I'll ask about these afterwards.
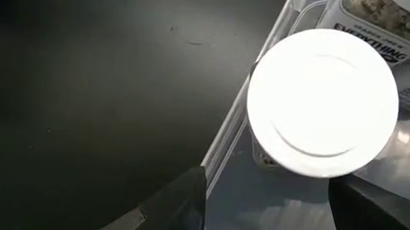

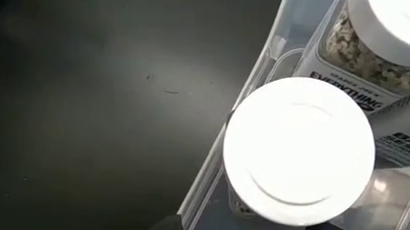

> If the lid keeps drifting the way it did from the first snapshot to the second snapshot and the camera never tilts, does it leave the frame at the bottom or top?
bottom
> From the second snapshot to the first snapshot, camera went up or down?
down
